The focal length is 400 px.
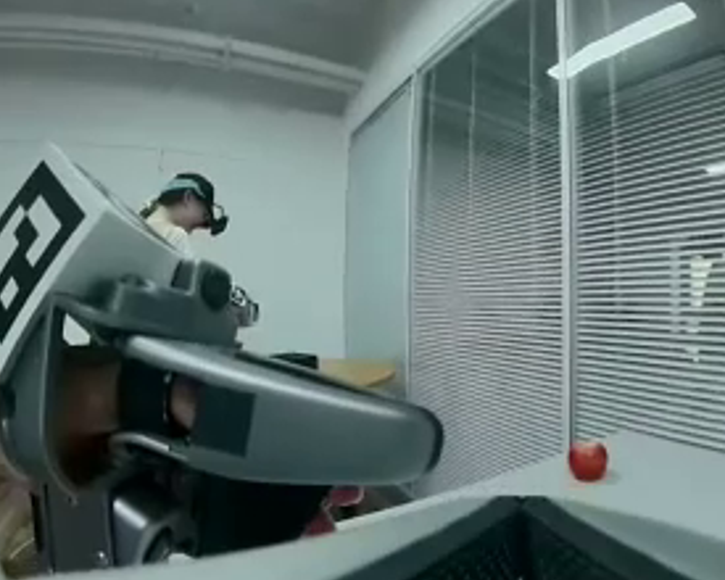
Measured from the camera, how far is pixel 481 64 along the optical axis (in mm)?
1656

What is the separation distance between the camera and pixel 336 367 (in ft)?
7.399

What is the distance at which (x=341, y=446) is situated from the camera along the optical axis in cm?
12.4

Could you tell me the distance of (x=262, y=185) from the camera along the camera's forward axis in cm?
324.7

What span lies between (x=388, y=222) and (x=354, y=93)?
4.814 ft

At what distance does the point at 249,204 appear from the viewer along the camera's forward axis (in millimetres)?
3215

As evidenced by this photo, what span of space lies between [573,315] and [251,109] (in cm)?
309.5

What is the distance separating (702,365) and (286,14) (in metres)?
3.769

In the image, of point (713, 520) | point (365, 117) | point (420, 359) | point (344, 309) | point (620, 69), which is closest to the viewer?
point (713, 520)

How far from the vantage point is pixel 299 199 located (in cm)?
329.4

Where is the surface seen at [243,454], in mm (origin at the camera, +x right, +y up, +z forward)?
(-38, -48, 122)

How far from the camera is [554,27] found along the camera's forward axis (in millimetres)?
1210

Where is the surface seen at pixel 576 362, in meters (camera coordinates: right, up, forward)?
(0.633, -0.227, 1.075)

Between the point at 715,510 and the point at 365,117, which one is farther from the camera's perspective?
the point at 365,117

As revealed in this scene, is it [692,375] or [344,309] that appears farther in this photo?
[344,309]

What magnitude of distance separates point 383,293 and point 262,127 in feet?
5.912

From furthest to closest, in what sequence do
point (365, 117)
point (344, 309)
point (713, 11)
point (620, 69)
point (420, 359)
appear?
point (344, 309) > point (365, 117) > point (420, 359) > point (620, 69) > point (713, 11)

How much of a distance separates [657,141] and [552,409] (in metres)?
0.907

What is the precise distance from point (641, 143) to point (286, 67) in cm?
285.3

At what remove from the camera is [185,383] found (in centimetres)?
13.1

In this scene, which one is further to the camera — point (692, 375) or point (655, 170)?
point (655, 170)

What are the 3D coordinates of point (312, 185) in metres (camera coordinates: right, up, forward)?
(-0.423, 0.829, 3.328)

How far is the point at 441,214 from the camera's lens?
189.6 cm
